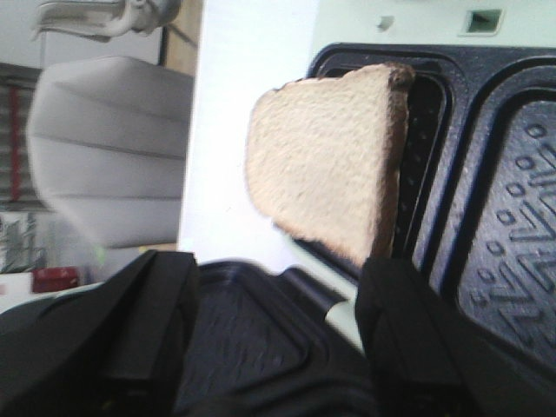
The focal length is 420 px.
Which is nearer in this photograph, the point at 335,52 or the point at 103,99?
the point at 335,52

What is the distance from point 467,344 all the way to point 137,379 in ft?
0.195

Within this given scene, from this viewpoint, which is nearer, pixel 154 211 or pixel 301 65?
pixel 301 65

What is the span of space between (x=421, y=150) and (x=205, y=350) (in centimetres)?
15.2

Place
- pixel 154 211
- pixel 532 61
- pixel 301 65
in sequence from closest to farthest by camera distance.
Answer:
pixel 532 61, pixel 301 65, pixel 154 211

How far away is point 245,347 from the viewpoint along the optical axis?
22.6 centimetres

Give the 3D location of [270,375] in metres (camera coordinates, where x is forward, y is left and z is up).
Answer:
(0.206, 0.004, -0.090)

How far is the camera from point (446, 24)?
0.202 m

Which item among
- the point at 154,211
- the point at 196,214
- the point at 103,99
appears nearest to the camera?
the point at 196,214

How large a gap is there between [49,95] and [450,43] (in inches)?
42.37

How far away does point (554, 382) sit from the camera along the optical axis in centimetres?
16.4

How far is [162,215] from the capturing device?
117.9cm

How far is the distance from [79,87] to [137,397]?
1.093 m

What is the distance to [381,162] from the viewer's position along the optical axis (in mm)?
228

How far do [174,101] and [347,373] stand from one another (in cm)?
98.5

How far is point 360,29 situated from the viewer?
0.817 feet

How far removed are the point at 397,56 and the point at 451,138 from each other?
5.7cm

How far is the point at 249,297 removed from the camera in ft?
0.861

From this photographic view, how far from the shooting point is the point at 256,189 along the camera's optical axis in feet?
1.115

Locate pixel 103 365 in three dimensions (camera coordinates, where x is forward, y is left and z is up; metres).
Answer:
(0.076, 0.031, -0.031)

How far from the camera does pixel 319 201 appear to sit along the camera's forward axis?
273mm

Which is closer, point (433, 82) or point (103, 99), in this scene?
point (433, 82)

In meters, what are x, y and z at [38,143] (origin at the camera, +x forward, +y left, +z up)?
(1.096, 0.612, 0.116)
